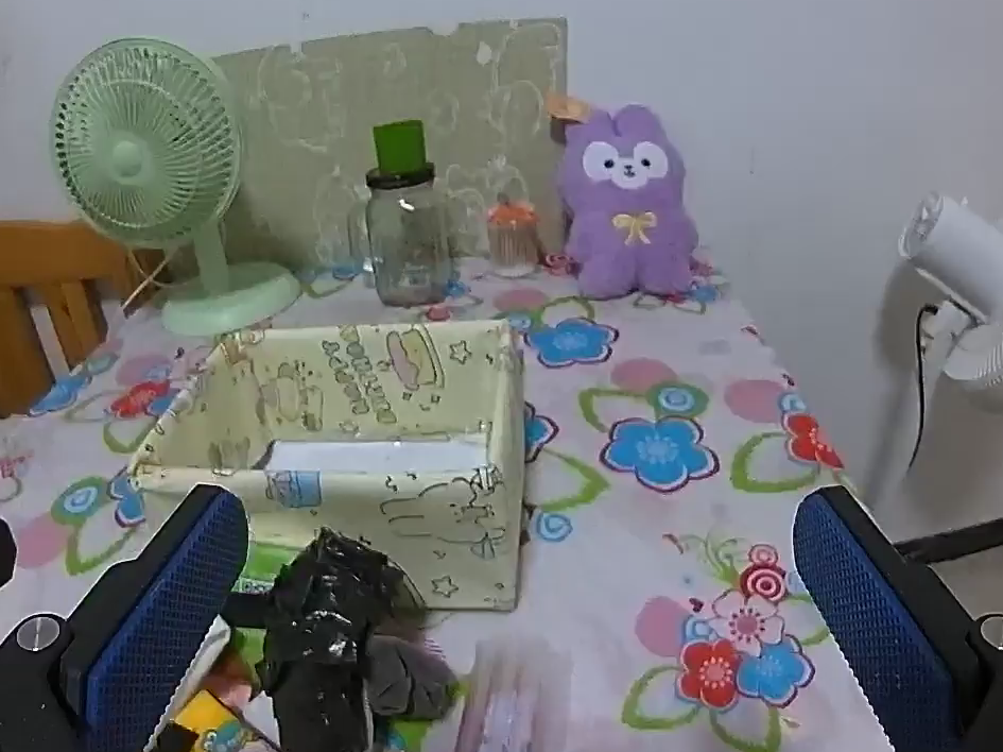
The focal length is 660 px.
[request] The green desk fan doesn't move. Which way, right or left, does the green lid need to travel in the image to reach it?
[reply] left
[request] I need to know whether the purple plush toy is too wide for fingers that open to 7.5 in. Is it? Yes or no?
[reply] no
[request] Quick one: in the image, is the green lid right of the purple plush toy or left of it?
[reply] left
